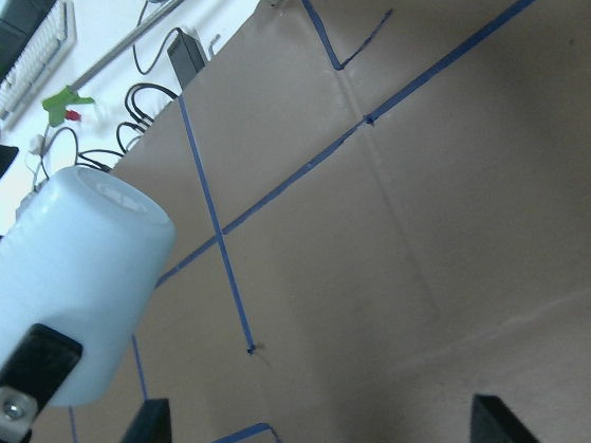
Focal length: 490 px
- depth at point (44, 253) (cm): 19.5
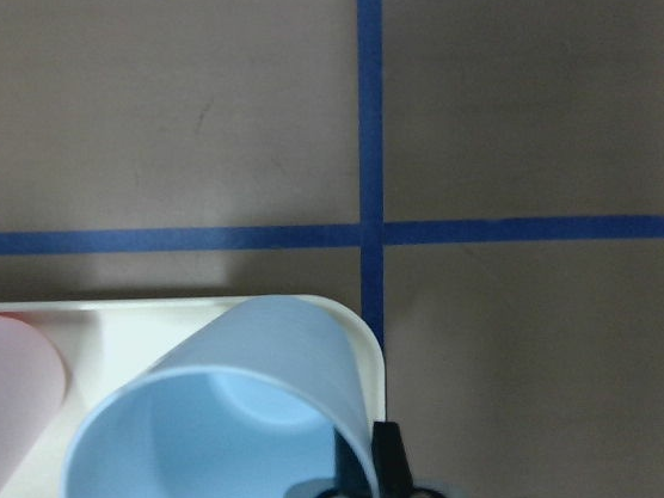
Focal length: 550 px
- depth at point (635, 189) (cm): 23.7
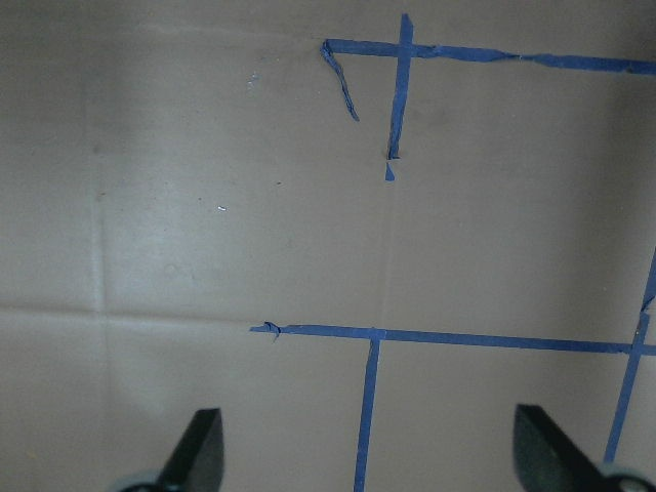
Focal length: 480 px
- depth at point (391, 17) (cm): 36.9
